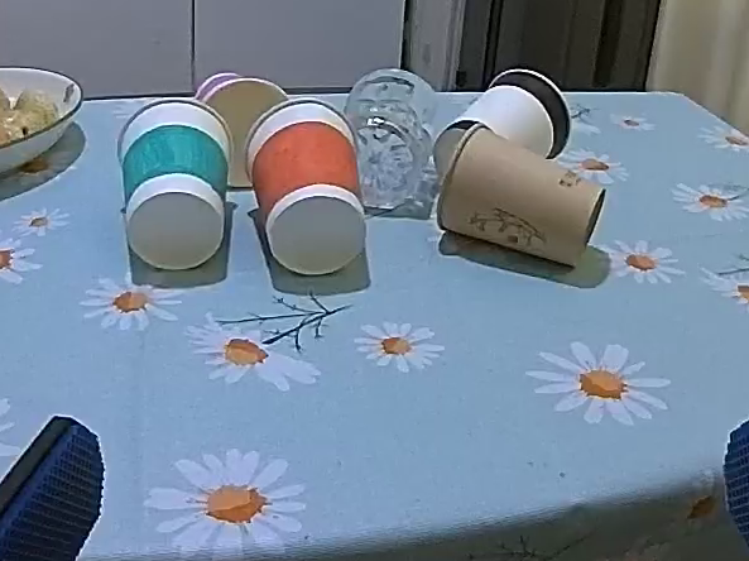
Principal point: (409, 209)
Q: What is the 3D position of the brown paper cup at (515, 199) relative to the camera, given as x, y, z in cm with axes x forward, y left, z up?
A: (45.0, -5.6, 0.5)
